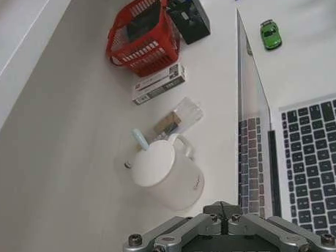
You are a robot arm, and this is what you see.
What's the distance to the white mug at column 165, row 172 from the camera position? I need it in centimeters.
Looks like 42.5 cm.
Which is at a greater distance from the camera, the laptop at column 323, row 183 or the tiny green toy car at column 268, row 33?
The tiny green toy car is further away.
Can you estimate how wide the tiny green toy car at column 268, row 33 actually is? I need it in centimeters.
Close to 3.8 cm.
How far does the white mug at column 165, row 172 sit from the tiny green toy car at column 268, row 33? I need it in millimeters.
It's about 400 mm.
